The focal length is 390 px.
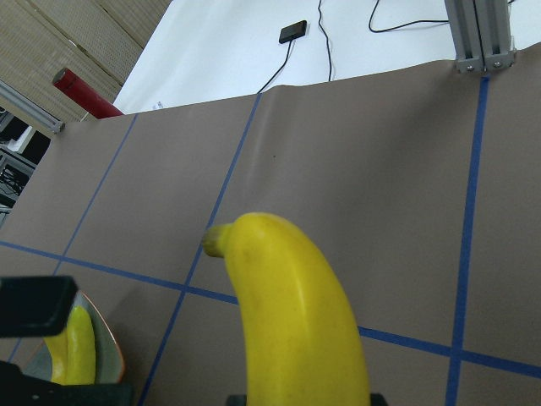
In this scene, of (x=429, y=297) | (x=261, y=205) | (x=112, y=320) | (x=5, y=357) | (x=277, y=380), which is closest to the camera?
(x=277, y=380)

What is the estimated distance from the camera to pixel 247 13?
46.25 inches

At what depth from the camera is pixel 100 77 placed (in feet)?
6.028

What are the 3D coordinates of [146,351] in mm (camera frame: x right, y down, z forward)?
(-192, 232, 604)

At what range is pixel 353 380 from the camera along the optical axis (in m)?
0.119

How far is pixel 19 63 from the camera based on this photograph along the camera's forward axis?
5.156 feet

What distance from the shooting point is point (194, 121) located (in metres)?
0.841

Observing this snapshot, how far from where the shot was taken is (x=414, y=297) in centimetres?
43.5

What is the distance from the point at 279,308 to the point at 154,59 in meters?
1.404

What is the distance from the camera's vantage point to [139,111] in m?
1.236

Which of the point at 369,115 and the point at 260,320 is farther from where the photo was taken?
the point at 369,115

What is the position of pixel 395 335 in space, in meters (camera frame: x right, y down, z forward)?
(0.136, 0.146, 0.426)

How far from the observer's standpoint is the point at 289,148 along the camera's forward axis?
0.650 meters

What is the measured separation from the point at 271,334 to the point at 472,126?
0.468 metres

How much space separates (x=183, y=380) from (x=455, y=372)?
35.2 cm

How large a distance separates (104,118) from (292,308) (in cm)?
110.0

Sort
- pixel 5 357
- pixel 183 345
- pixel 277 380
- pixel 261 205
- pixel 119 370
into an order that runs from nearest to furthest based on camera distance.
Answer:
pixel 277 380
pixel 119 370
pixel 183 345
pixel 261 205
pixel 5 357

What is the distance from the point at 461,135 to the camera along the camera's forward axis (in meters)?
0.498

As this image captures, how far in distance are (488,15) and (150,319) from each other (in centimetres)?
63.2

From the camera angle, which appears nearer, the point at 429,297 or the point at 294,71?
the point at 429,297

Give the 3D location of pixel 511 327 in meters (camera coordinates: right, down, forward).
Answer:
(0.232, 0.122, 0.375)

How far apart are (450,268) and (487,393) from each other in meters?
0.125
